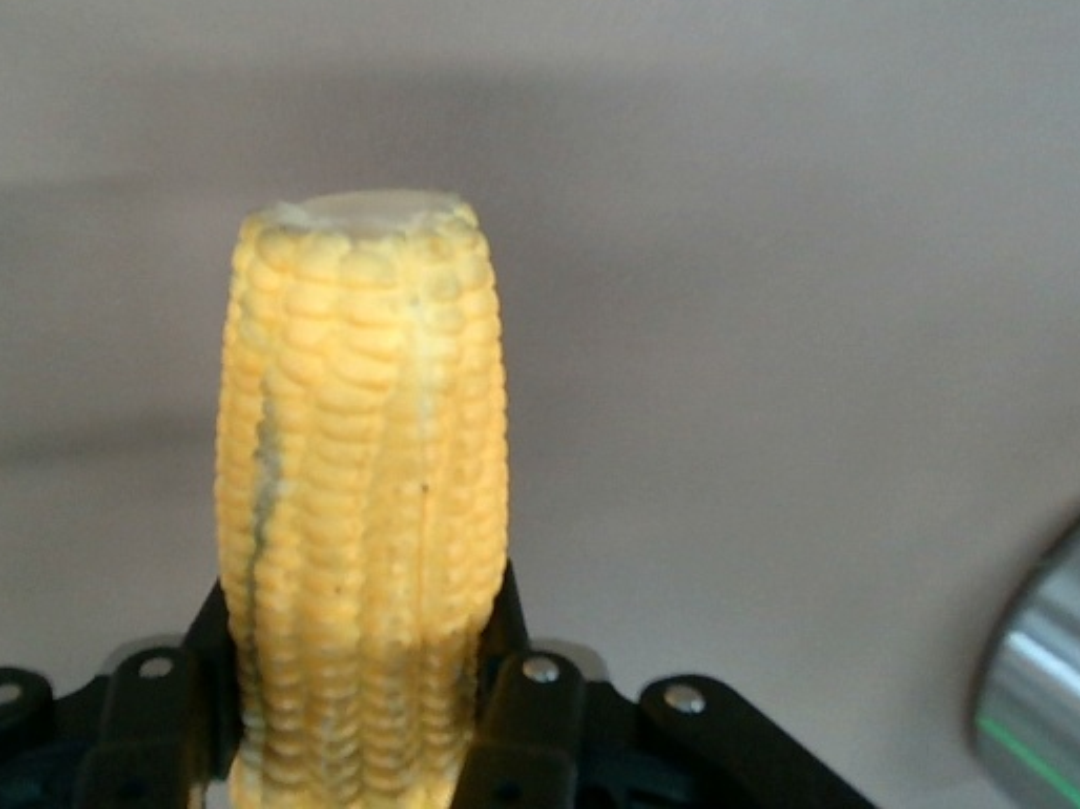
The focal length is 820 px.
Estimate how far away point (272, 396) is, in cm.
13.0
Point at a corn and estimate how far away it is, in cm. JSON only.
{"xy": [364, 383], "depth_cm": 12.5}
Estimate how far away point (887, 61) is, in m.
0.260
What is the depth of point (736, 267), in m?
0.268
